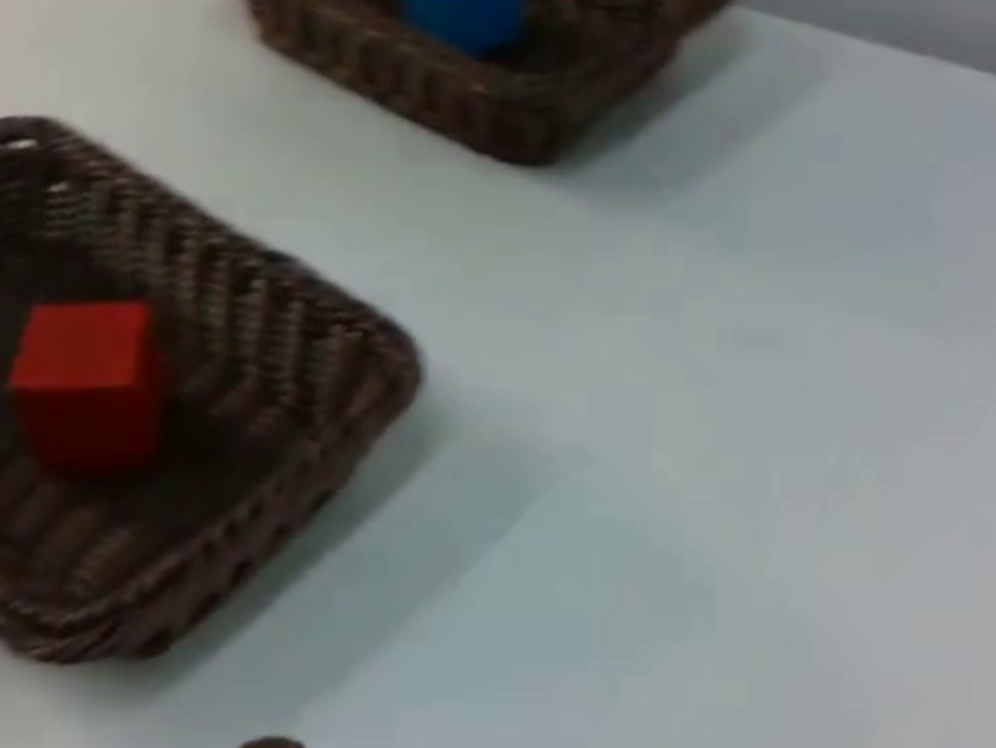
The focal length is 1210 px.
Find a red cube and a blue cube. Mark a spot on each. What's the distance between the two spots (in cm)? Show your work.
Red cube: at (87, 383), depth ≈ 48.0 cm
Blue cube: at (463, 5), depth ≈ 66.9 cm
Difference across the image ≈ 27.6 cm
Depth difference = 66.9 − 48.0 = 18.9 cm
Total distance = √(difference across the image² + depth difference²) = √(27.6² + 18.9²) = 33.5 cm
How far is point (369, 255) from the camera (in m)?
0.618
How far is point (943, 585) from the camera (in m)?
0.464
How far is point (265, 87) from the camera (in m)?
0.726
